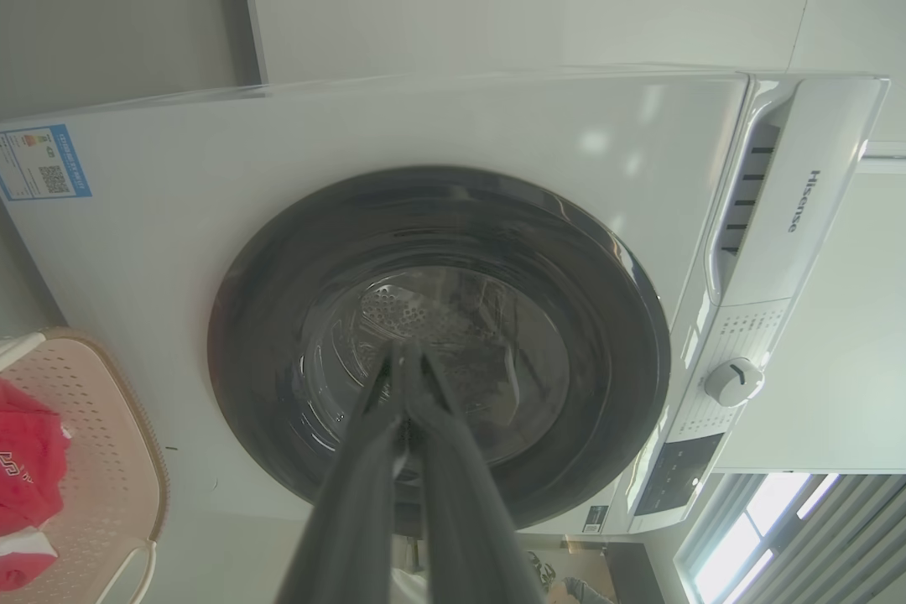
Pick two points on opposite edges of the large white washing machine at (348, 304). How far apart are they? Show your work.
True size ≈ 82.7 cm
Endpoints: (62, 309), (795, 297)
Apparent size = sqrt((795 - 62)^2 + (309 - 297)^2) = 733 px
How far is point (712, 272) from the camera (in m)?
0.39
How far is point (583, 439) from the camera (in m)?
0.47
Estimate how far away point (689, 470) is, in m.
0.55
